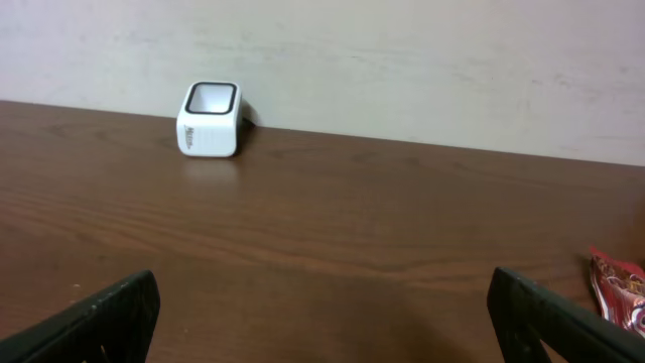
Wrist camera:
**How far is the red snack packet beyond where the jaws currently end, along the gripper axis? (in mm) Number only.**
167

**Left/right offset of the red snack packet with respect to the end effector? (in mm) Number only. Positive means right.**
+275

